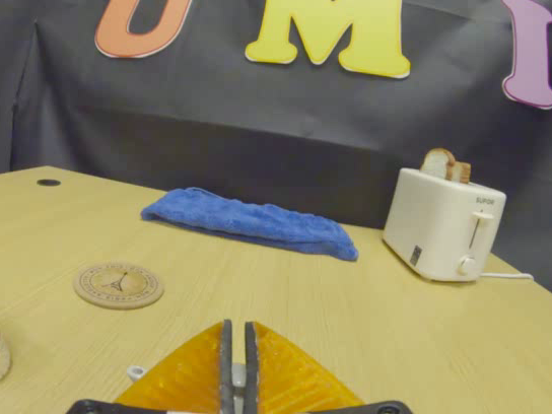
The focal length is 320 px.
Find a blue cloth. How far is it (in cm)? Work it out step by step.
Pixel: (269, 225)
Endpoints: (157, 200), (353, 244)
Apparent span = √((353 − 157)² + (244 − 200)²) = 201 px
Actual span ≈ 35.3 cm
Depth = focal length × actual span ÷ apparent span = 320 × 35.3 ÷ 201 = 56.2 cm
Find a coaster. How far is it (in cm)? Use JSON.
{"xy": [121, 286], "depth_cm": 29.0}
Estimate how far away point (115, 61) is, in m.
0.74
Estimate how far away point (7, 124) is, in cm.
73.4
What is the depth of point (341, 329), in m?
0.28
